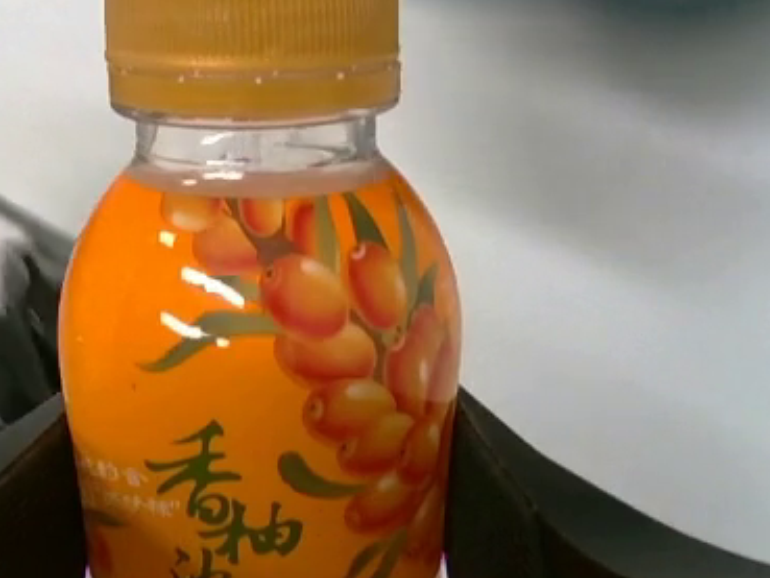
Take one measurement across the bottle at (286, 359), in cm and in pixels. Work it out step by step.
Real size ≈ 5.5 cm
Endpoints: (61, 359), (458, 359)
Apparent size = 458 - 61 = 397 px
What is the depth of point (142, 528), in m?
0.109
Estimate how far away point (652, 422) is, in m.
0.407
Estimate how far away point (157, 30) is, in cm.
9.8
